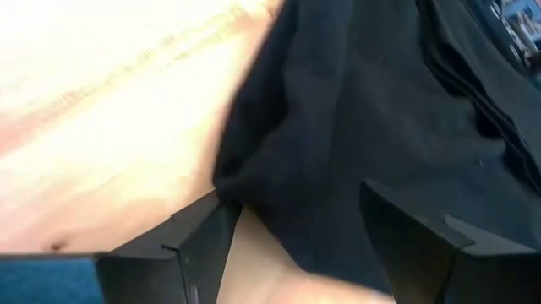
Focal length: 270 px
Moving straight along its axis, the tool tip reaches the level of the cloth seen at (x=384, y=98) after 0.090 meters.
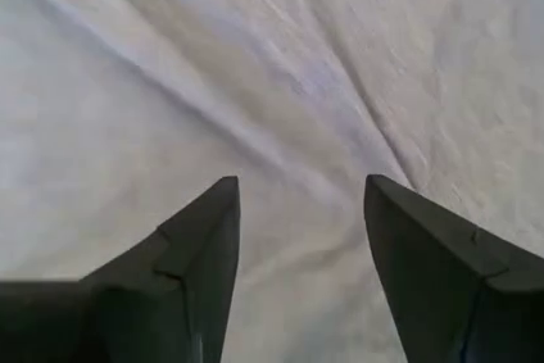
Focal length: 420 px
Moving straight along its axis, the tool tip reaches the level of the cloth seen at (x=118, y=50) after 0.104 meters.
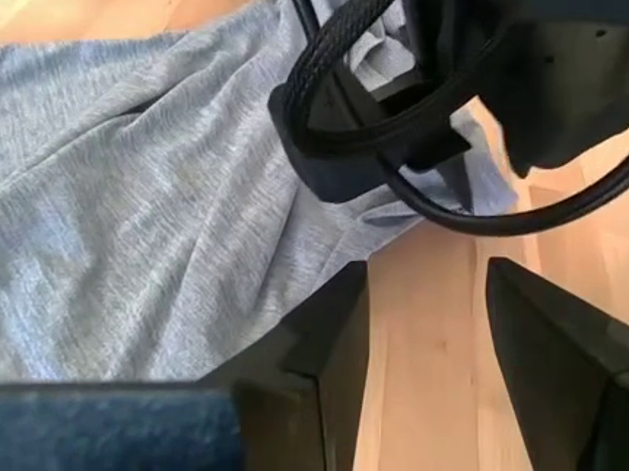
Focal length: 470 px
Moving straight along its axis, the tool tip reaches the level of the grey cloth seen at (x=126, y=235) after 0.126 meters.
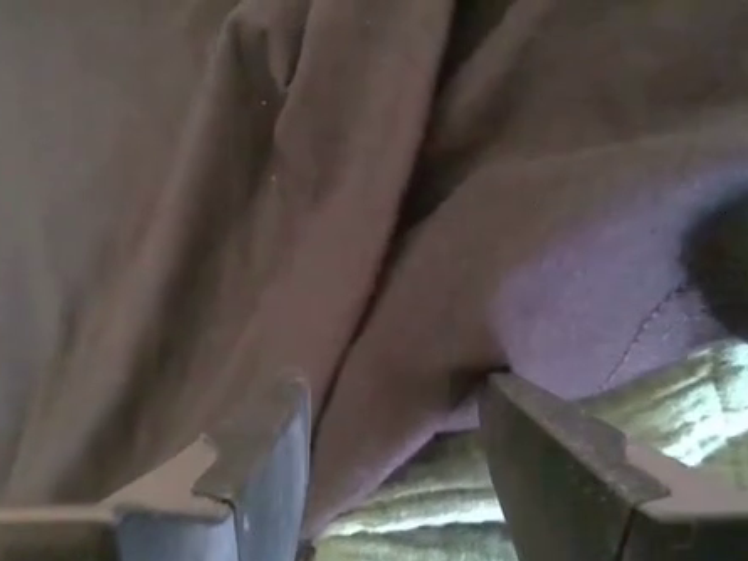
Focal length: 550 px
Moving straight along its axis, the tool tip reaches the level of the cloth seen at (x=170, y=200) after 0.084 meters.
